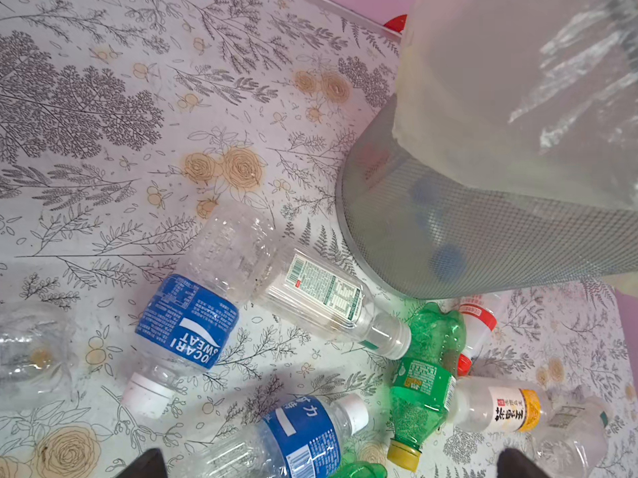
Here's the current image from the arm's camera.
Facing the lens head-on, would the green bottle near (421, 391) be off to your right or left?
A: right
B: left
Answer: B
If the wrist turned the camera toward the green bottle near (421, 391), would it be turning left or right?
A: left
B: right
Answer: B
